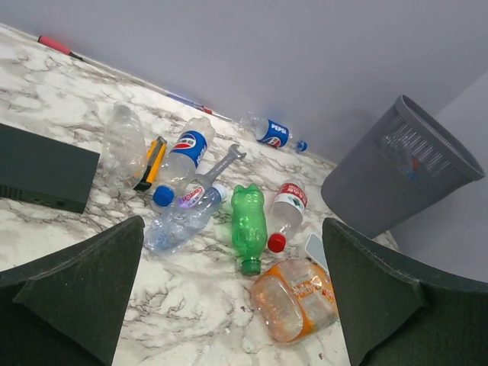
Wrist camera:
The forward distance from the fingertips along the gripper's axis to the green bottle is 17.8 cm.
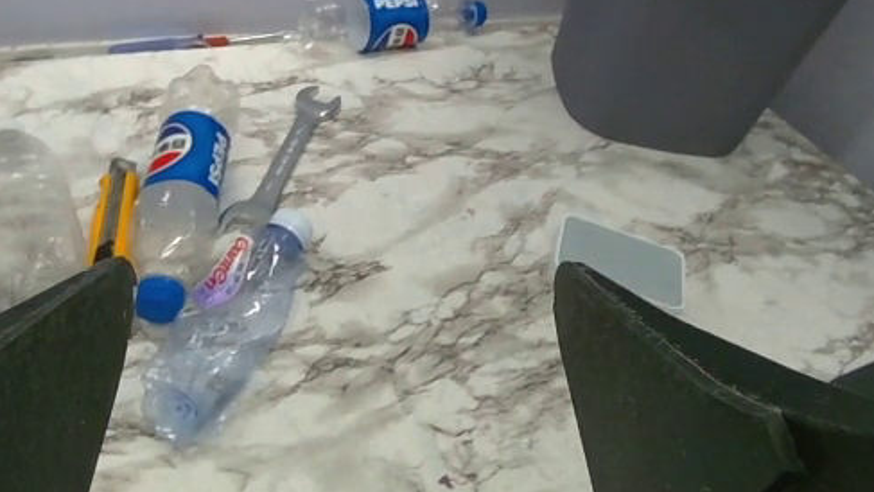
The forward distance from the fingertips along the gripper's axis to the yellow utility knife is 26.8 cm.
